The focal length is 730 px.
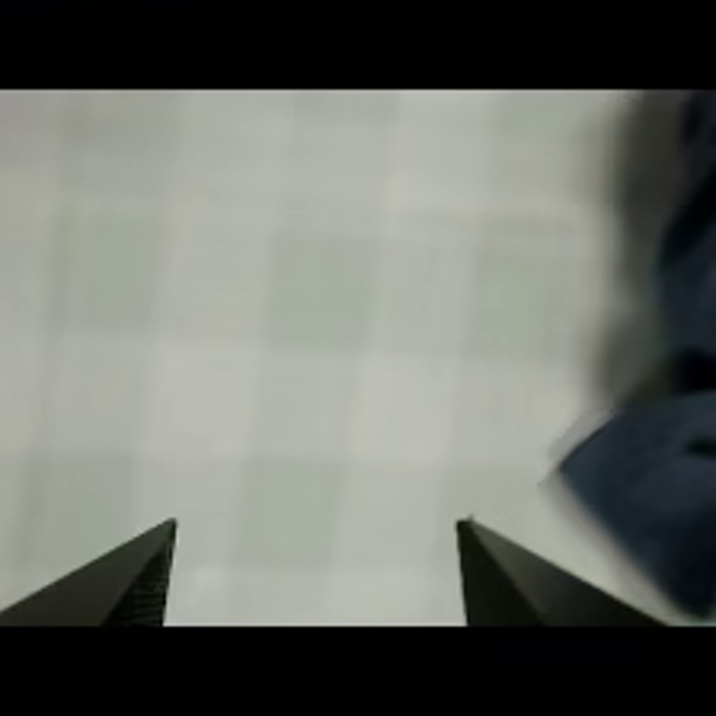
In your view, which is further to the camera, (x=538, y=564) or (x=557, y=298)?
(x=557, y=298)

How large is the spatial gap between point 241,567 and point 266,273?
0.384ft

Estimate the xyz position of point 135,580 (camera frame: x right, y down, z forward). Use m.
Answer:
(-0.038, 0.040, 0.160)

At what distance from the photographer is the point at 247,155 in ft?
0.94

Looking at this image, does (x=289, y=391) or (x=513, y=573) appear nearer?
(x=513, y=573)

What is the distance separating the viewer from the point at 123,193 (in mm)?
279

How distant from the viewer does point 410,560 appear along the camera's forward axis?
0.30m

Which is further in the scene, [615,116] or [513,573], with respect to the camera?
[615,116]

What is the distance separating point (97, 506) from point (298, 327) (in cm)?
10.4

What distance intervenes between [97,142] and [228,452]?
12.7 cm

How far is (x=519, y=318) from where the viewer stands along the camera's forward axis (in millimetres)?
309

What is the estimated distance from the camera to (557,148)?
0.31m

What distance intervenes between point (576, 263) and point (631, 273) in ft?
0.09

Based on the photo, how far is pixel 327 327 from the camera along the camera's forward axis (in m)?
0.29

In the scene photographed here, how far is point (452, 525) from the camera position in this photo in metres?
0.31

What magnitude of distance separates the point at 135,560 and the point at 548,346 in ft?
0.70

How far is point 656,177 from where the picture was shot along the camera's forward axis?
31.7cm

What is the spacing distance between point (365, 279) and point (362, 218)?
0.080 ft

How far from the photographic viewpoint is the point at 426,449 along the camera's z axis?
302mm

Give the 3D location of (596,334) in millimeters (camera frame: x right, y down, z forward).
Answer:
(123, -27, 315)

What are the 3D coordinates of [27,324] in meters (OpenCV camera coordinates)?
(-0.105, -0.027, 0.272)
